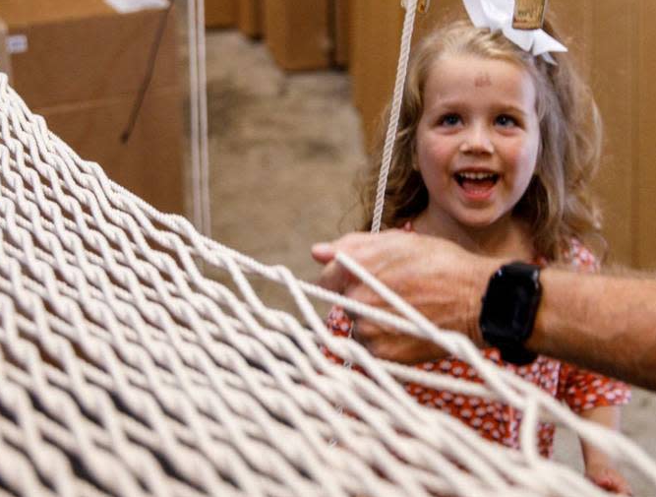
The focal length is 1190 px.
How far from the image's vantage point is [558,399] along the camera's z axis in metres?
1.27

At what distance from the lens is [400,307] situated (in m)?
0.66

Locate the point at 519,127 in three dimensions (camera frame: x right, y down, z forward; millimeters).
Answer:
(202, -127, 1242)

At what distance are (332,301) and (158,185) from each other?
1.85 m

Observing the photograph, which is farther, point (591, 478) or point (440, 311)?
point (591, 478)

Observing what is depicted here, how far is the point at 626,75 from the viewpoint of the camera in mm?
2081

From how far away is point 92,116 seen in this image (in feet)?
7.76

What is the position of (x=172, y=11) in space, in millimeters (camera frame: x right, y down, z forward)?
(-302, -462, 2331)

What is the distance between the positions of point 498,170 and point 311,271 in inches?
56.0

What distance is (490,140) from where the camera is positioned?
1217 millimetres

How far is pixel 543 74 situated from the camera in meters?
1.29

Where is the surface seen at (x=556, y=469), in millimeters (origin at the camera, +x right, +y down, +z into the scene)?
(98, 95, 508)

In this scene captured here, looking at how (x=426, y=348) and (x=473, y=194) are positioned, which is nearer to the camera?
(x=426, y=348)

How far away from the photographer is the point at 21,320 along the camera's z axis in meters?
0.66

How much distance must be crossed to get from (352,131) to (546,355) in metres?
2.75

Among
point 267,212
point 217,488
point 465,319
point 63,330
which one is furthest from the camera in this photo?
point 267,212

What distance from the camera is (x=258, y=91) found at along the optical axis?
12.4 feet

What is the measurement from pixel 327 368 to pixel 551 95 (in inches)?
30.2

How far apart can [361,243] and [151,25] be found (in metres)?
1.62

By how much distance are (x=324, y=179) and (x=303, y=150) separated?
0.77ft

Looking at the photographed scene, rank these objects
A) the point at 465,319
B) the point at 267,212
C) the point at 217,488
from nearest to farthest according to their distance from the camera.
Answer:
the point at 217,488, the point at 465,319, the point at 267,212

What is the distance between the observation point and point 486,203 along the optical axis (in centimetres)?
121

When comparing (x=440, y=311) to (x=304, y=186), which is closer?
(x=440, y=311)
